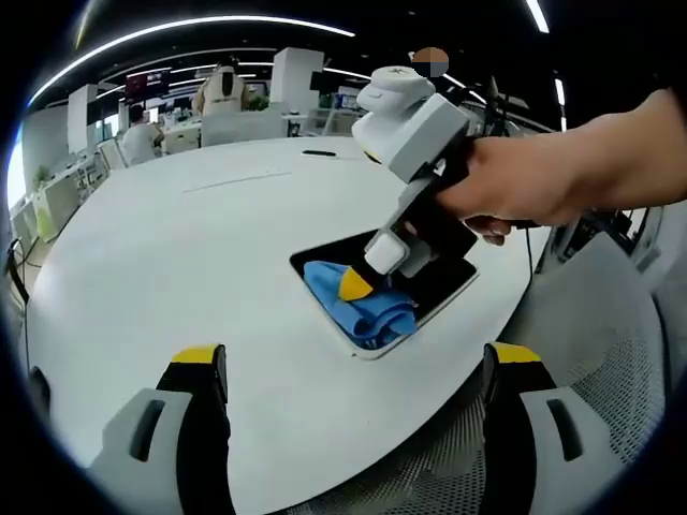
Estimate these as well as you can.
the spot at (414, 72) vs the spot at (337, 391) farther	the spot at (337, 391)
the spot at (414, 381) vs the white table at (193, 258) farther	the white table at (193, 258)
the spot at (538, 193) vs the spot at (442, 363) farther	the spot at (442, 363)
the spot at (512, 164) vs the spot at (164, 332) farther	the spot at (164, 332)
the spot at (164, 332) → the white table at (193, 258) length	13.6 cm
